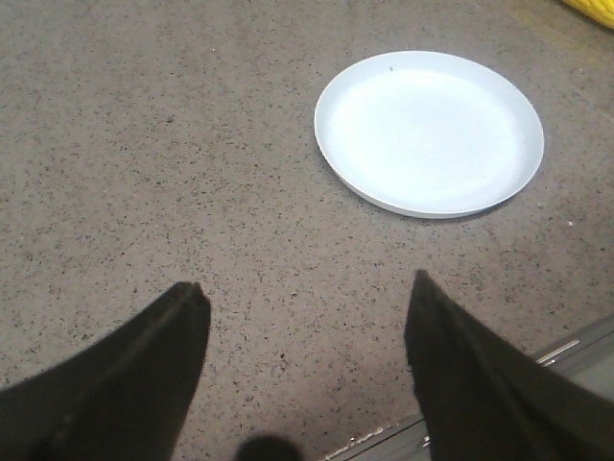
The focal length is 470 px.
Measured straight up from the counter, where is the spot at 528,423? approx. 22.0 centimetres
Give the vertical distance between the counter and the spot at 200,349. approx. 18.5 centimetres
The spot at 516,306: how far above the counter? approx. 0.0 centimetres
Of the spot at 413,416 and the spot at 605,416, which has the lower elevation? the spot at 413,416
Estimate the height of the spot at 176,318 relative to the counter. approx. 20.1 centimetres
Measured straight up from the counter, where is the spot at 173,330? approx. 20.1 centimetres
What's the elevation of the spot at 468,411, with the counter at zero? approx. 20.4 centimetres
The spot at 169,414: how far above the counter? approx. 19.3 centimetres
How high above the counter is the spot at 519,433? approx. 21.8 centimetres
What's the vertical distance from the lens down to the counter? approx. 29.4 centimetres
